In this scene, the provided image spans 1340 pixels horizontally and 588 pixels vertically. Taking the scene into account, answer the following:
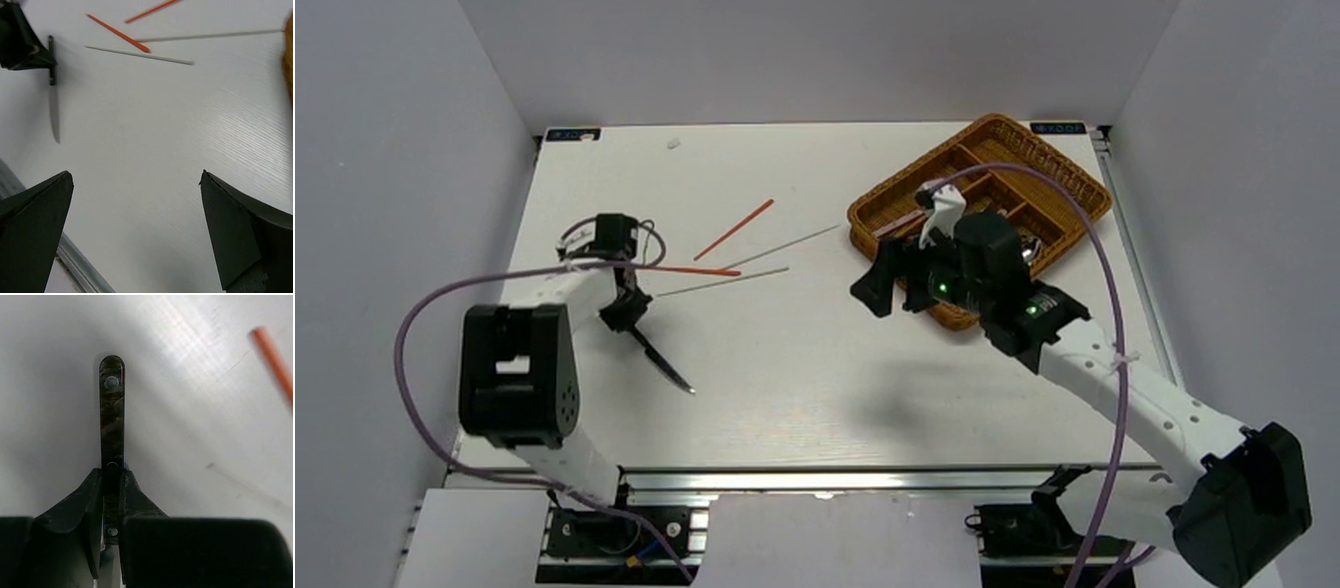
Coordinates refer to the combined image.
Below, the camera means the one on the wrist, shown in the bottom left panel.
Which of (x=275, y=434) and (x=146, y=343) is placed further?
(x=275, y=434)

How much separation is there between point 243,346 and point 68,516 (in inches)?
4.52

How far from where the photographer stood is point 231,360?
0.133 m

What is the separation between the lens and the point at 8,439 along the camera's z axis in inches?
5.47

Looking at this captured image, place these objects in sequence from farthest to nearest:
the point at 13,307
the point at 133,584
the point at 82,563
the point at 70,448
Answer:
the point at 70,448 → the point at 13,307 → the point at 82,563 → the point at 133,584

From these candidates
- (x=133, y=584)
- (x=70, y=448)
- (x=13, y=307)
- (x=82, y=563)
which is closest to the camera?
(x=133, y=584)

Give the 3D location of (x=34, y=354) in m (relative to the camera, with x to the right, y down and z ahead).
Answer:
(-0.057, -0.044, 0.124)

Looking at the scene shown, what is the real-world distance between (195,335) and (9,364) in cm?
9.5

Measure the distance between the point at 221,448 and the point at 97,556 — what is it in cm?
9.6

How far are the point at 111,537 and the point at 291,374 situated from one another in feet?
0.445

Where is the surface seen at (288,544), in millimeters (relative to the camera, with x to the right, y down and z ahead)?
(97, 71, 182)

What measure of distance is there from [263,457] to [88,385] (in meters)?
0.110

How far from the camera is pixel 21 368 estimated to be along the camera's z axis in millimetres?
126

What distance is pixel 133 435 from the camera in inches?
5.66

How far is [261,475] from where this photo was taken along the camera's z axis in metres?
0.160

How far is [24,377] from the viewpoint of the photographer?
5.02 inches

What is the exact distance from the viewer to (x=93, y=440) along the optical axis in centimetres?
14.3

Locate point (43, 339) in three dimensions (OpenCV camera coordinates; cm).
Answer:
(-5.1, -5.1, 12.2)

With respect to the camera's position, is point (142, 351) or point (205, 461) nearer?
point (142, 351)

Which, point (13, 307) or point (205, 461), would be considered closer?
point (13, 307)

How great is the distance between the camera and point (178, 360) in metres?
0.131

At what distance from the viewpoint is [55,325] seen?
12.0 centimetres

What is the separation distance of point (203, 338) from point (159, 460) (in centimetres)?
6.9
